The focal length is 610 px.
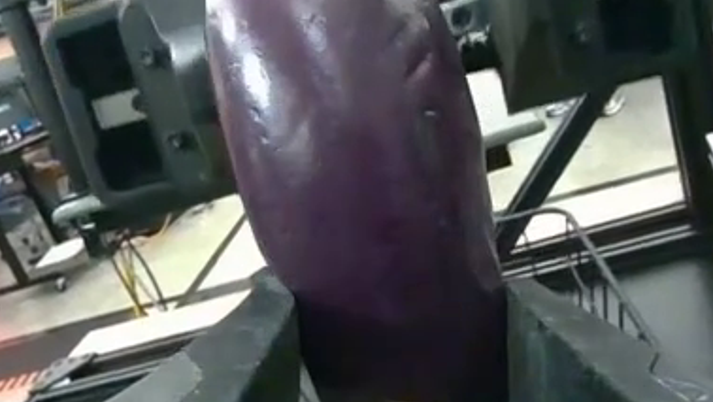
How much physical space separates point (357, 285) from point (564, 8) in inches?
4.30

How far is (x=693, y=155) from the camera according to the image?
1.718 ft

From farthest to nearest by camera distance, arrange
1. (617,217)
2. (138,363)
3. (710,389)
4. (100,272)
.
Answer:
1. (100,272)
2. (138,363)
3. (617,217)
4. (710,389)

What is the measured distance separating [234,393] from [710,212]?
0.57 m

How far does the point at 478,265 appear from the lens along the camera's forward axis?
102 millimetres

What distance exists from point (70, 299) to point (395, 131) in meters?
4.06

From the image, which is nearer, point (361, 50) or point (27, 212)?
point (361, 50)

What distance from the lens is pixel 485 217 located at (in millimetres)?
106

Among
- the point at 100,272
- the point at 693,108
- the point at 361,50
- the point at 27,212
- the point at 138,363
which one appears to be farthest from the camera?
the point at 27,212

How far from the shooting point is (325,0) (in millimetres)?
95

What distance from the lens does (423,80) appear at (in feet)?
0.32

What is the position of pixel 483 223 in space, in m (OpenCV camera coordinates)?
(0.022, 0.004, 0.105)

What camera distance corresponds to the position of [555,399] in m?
0.08

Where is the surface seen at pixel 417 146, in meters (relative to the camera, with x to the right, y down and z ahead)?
(0.010, -0.009, 0.096)

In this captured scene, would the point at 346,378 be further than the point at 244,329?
Yes

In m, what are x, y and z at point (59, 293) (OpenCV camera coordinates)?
(-1.894, 0.589, 3.848)

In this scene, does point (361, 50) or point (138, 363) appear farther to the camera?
point (138, 363)

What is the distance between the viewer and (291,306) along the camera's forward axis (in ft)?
0.30

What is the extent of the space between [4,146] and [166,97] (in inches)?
164.44

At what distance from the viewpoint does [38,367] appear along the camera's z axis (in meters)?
2.92

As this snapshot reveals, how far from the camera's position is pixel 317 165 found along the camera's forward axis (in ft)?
0.32

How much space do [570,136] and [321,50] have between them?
1.509ft

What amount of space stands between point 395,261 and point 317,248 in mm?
13
